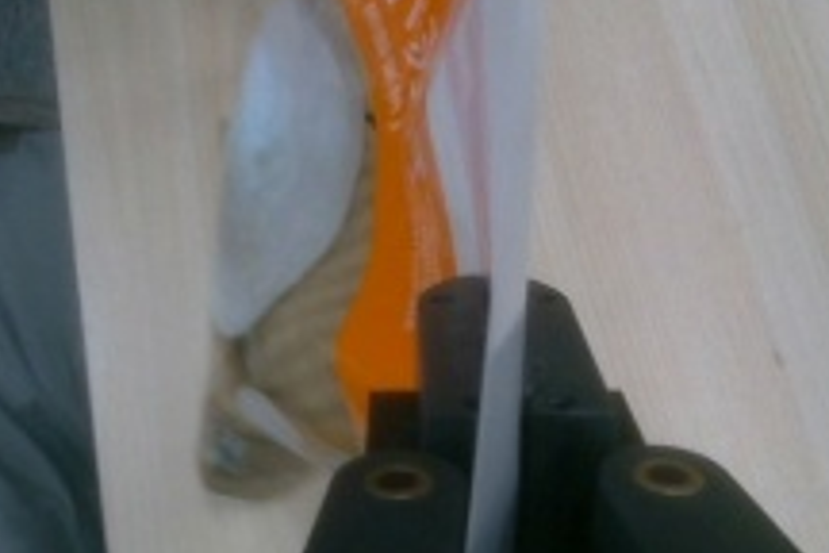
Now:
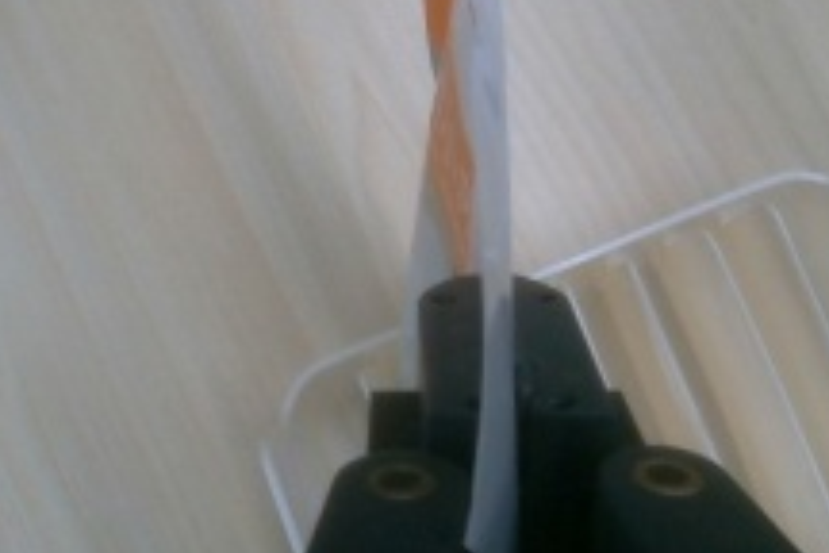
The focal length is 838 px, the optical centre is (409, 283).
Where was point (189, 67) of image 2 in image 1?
[808, 383]
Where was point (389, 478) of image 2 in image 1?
on the gripper
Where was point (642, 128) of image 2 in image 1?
out of view
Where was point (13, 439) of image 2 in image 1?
out of view
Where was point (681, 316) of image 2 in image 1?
out of view
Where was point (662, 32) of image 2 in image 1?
out of view
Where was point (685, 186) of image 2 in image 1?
out of view
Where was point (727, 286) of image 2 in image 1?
out of view
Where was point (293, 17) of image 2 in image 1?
out of view
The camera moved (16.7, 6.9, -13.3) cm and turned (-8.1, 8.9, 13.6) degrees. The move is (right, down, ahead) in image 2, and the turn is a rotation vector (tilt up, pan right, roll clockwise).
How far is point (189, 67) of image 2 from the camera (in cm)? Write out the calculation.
Match in image 1: (808, 383)
Lens distortion: small
Without the rotation = (808, 383) rotated by (8.1, -8.9, -13.6) degrees = (657, 187)
Shift in x = 657 - 189 = 468 px
Pixels from centre = 657 - 409 = 248 px
Depth = (focal length · move right - pixels from centre · move ahead) / shift = (838 · 16.7 - 248 · (-13.3)) / 468 = (13994.6 - (-3298.4)) / 468 = 17293 / 468 = 37.0 cm
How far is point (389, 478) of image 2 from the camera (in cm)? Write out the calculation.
Match in image 1: it moves with the camera, so can't triangulate
Depth ≈ 7.4 cm
